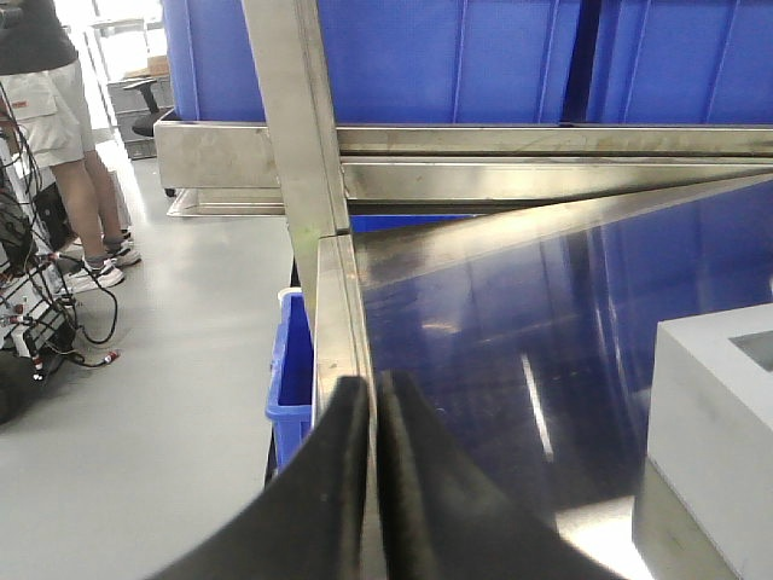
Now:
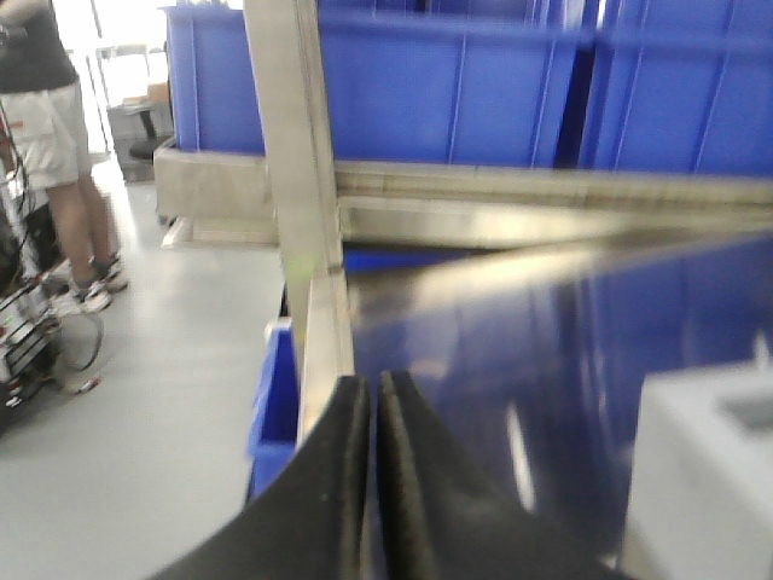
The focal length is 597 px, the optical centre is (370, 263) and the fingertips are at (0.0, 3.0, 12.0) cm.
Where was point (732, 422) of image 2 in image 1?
[750, 359]
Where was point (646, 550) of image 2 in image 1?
[667, 487]
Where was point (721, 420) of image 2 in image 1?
[738, 358]
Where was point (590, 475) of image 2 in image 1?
[607, 418]
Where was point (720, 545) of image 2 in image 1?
[742, 479]
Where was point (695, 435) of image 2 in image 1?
[712, 373]
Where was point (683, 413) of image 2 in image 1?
[698, 354]
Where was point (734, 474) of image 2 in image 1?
[754, 409]
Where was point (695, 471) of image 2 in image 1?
[714, 408]
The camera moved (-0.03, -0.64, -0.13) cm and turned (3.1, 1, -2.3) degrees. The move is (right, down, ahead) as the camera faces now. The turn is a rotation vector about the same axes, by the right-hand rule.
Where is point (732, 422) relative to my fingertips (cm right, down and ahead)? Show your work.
In image 1: (750, 359)
Lens distortion: small, but there's too little parallax to triangulate reliably
Depth ~ 24.8 cm
Right of the camera ~ 14.9 cm
Down from the camera ~ 6.5 cm
Offset = (right, down, depth) - fingertips = (14.9, 6.5, 24.8) - (0.0, 3.0, 12.0) = (14.9, 3.5, 12.8) cm
Between the fingers? no
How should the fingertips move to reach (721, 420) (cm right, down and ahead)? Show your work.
In image 1: (738, 358)
Lens distortion: small, but there's too little parallax to triangulate reliably
Depth ~ 24.9 cm
Right of the camera = (x - centre x) * depth / focal length = (721 - 370) * 24.9 / 597 = 14.6 cm
Down from the camera = (y - centre y) * depth / focal length = (420 - 263) * 24.9 / 597 = 6.5 cm
Offset = (right, down, depth) - fingertips = (14.6, 6.5, 24.9) - (0.0, 3.0, 12.0) = (14.6, 3.5, 12.9) cm
Between the fingers? no
